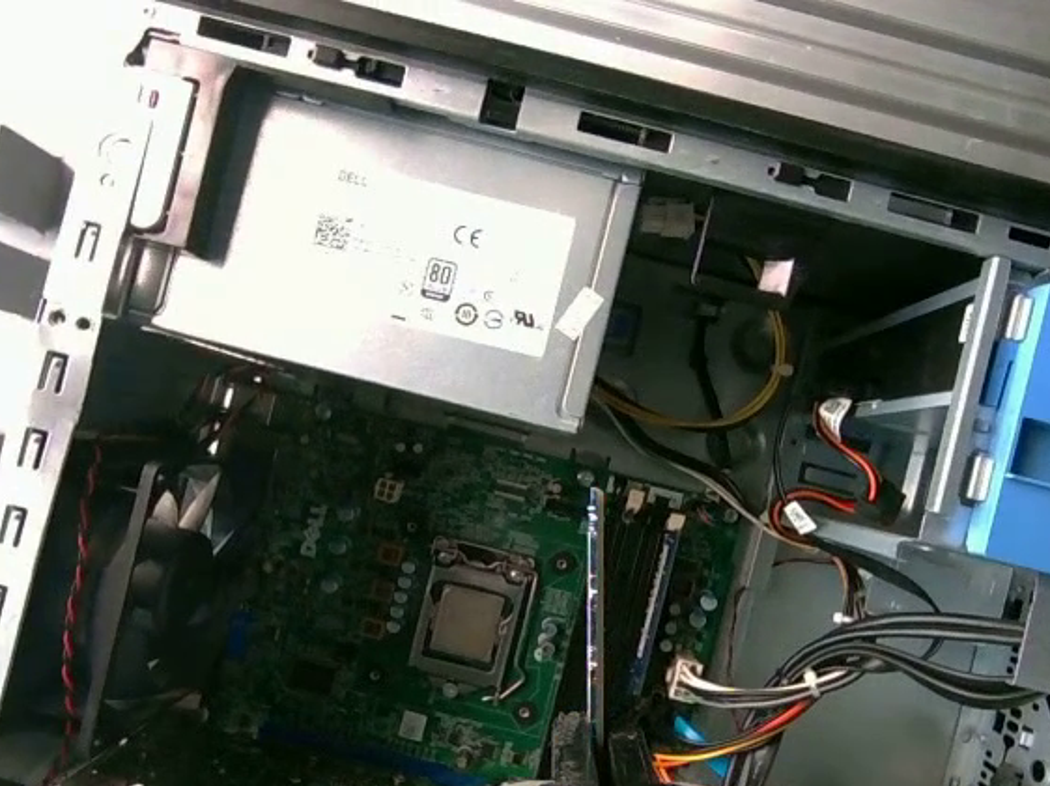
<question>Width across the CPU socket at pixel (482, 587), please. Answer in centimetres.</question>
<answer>approx. 4.8 centimetres</answer>
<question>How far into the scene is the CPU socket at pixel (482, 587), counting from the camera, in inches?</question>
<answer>approx. 14.0 inches</answer>
